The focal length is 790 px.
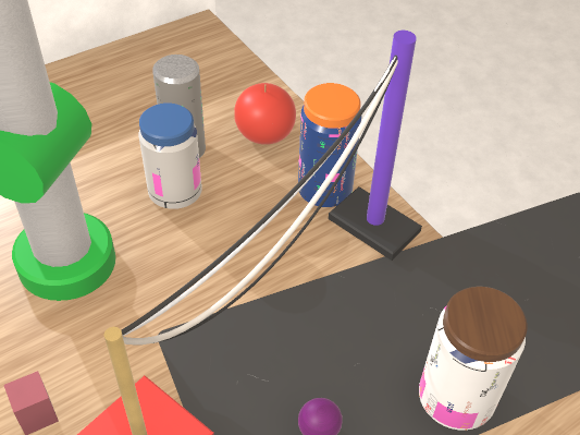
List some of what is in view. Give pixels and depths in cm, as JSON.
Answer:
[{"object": "ball", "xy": [320, 420], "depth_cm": 73.6}, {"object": "jar", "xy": [472, 357], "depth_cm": 67.7}, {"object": "block", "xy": [31, 402], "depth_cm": 73.8}]

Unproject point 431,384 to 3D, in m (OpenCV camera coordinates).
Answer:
(0.136, 0.160, 0.748)

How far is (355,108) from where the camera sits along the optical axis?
873 mm

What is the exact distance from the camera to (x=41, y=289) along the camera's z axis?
854mm

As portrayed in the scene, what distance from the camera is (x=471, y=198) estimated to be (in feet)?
7.015

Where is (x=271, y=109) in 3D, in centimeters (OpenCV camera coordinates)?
(-2.2, -13.3, 98.7)

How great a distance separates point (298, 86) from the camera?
2.429m

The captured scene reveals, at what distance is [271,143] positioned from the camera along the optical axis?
40.13 inches

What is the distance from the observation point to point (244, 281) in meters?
0.747

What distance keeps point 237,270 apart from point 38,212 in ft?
0.741

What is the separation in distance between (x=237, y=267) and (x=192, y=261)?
0.053 m

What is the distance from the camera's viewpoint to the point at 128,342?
63.7cm

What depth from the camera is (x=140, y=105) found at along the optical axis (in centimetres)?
108.4
